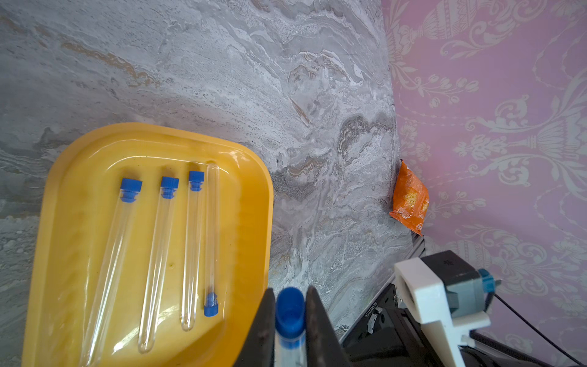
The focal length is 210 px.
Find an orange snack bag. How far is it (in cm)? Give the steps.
Position in the image: (410, 191)
Endpoints: (393, 193), (429, 201)
Apparent size = √((429 - 393)² + (201 - 193)²) = 37 px
Actual size ≈ 9.3 cm
Depth = focal length × actual size / apparent size = 210 × 9.3 / 37 = 52.8 cm
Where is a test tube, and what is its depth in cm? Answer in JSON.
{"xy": [94, 337], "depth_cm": 17.9}
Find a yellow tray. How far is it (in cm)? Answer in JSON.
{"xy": [143, 152], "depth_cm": 19.8}
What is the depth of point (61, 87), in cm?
17.1
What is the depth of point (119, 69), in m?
0.195
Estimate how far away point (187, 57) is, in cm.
23.0
